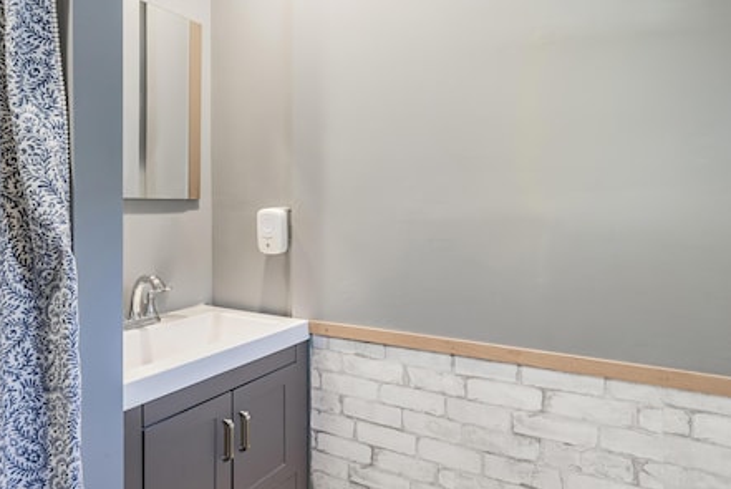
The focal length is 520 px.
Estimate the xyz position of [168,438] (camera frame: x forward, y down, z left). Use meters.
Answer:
(1.44, 0.52, 0.52)

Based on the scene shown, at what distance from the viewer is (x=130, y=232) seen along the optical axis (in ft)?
6.32

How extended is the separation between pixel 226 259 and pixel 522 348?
1271mm

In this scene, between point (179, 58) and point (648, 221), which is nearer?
point (648, 221)

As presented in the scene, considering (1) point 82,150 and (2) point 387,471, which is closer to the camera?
(1) point 82,150

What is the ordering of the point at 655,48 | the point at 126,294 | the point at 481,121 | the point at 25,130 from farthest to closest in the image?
the point at 126,294 > the point at 481,121 > the point at 655,48 > the point at 25,130

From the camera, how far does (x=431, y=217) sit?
1668 millimetres

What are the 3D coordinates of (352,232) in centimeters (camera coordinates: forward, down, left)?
(184, -4, 4)

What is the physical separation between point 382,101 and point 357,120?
0.38ft

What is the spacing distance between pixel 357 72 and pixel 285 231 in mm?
637

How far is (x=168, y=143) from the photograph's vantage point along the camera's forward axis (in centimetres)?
202

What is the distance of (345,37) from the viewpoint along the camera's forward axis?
1816 millimetres

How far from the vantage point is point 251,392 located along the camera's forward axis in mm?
1685

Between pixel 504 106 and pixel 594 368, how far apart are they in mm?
802

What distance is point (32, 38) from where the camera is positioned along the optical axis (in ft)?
3.29

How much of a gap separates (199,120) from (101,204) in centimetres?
113

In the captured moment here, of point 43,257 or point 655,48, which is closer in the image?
point 43,257

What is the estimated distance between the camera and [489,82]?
5.04 ft

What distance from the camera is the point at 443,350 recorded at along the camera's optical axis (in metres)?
1.65

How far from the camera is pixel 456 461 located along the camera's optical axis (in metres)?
1.64

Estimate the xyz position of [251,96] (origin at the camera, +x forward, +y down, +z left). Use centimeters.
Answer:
(208, -59, 44)

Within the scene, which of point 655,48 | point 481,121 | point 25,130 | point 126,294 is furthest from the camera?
point 126,294

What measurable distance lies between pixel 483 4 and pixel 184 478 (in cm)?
163
